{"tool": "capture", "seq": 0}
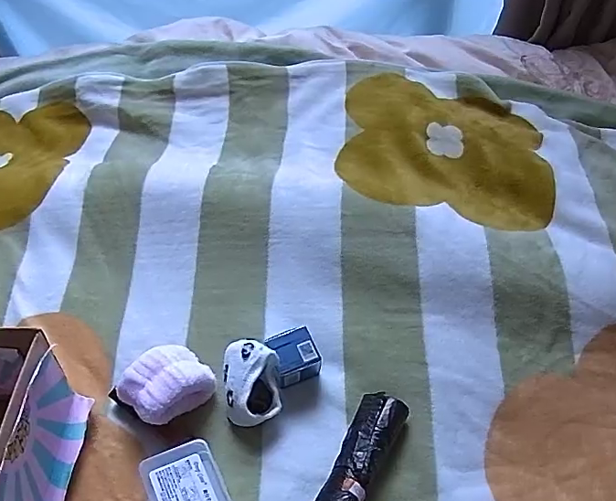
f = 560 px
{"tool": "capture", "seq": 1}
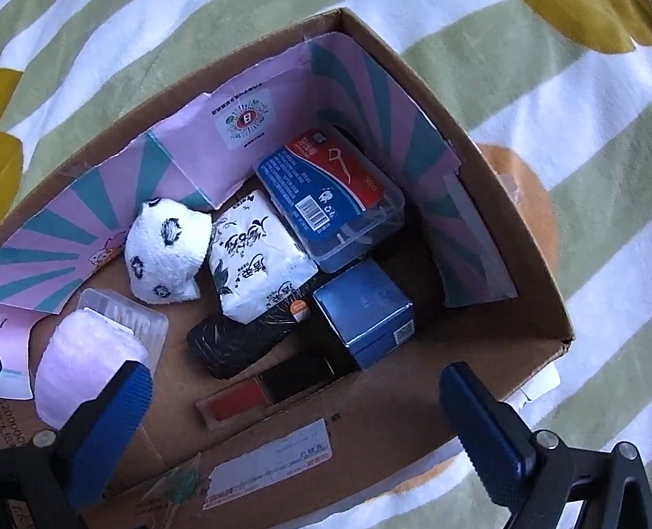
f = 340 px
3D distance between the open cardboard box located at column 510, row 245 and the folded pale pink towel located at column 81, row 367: 19.2 centimeters
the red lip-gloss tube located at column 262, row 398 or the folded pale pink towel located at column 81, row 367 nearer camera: The folded pale pink towel
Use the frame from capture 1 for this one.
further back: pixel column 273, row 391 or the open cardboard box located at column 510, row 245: Pixel column 273, row 391
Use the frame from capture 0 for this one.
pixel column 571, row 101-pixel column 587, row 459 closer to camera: Pixel column 587, row 459
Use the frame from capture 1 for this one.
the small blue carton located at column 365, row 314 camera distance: 15.4 centimeters
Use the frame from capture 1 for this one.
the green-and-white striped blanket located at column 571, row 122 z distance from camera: 17.3 centimeters
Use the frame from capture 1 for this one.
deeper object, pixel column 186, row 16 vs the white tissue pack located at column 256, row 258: Pixel column 186, row 16
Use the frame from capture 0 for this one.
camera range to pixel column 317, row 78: 62.8 centimeters
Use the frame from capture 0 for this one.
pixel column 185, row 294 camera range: 48.3 centimeters
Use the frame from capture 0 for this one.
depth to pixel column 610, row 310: 42.3 centimeters
